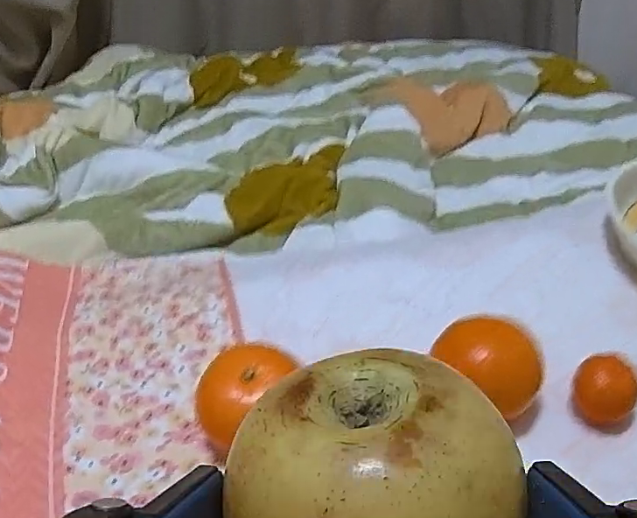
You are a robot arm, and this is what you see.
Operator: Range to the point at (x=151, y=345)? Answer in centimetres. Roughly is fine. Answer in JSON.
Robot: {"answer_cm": 38}
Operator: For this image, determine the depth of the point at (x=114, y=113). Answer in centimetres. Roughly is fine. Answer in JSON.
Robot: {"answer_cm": 108}
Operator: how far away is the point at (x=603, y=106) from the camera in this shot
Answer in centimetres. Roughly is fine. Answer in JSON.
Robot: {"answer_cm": 107}
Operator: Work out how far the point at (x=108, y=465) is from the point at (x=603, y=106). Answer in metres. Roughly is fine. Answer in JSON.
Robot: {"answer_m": 1.05}
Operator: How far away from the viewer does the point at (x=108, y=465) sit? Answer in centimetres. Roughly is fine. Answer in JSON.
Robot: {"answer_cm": 31}
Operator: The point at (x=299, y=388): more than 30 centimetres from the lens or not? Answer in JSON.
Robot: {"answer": false}
